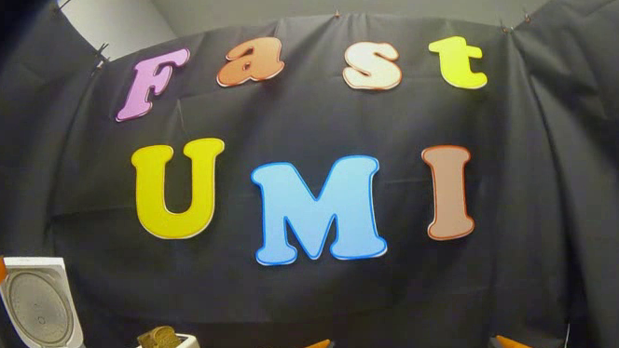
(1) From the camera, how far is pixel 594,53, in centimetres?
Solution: I'd say 48.6 cm.
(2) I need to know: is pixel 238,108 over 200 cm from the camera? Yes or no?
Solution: No
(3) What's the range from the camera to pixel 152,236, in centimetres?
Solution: Roughly 85.8 cm.
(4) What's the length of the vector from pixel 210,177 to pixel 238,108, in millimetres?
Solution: 258 mm
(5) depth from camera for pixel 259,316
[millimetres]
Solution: Looks like 778 mm.
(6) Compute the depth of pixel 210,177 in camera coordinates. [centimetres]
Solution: Maybe 89.1 cm.
